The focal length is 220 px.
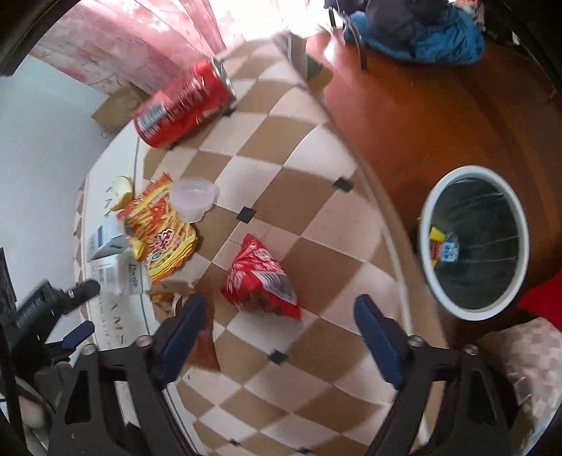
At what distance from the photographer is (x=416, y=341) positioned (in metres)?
0.065

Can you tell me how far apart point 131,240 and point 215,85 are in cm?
16.0

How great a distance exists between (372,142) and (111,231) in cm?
66.5

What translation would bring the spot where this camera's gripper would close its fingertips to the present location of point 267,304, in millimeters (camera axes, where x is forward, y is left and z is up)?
(7, 9, -7)

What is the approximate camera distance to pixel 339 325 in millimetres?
141

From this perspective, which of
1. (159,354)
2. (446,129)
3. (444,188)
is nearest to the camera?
(159,354)

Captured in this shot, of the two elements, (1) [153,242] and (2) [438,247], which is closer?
(1) [153,242]

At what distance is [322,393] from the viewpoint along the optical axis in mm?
137

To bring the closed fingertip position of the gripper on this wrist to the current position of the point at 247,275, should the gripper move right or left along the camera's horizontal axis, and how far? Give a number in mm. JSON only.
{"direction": "left", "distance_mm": 21}

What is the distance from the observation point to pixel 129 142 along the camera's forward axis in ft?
0.906

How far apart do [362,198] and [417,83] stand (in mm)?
774

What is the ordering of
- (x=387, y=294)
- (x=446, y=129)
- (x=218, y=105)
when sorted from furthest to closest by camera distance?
1. (x=446, y=129)
2. (x=218, y=105)
3. (x=387, y=294)

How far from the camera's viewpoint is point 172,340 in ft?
0.232

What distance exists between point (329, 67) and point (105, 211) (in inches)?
34.26

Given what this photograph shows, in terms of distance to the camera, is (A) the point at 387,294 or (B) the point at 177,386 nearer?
(A) the point at 387,294

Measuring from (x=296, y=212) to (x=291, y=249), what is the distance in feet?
0.092

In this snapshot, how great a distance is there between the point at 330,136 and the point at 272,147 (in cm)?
5.1

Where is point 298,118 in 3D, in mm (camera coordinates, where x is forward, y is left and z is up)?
(169, -17, 104)

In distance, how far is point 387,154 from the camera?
54.8 cm

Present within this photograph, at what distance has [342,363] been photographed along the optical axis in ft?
0.447

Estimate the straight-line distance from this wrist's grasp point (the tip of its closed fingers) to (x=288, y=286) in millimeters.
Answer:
16

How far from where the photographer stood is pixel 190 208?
0.546 feet

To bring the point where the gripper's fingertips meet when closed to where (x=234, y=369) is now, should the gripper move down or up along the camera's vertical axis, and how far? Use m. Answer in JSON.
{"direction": "down", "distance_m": 0.082}

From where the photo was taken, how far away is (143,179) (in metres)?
0.240

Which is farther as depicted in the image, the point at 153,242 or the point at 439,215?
the point at 439,215

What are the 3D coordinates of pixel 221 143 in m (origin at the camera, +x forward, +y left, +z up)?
(0.195, 0.057, 0.094)

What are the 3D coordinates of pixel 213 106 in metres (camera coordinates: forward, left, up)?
(0.177, 0.065, 0.129)
